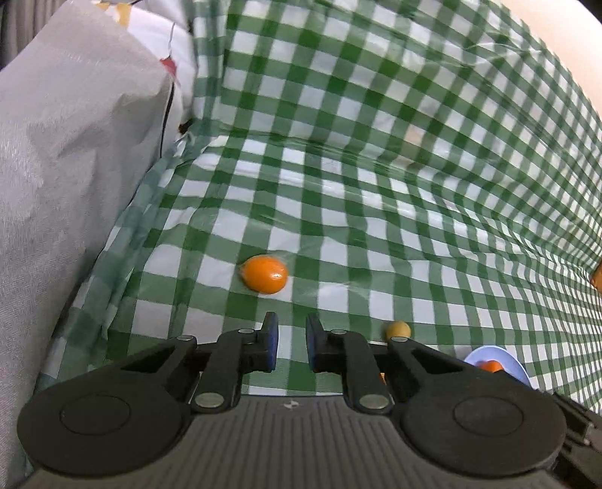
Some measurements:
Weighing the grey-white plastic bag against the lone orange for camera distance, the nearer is the grey-white plastic bag.
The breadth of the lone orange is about 45 mm.
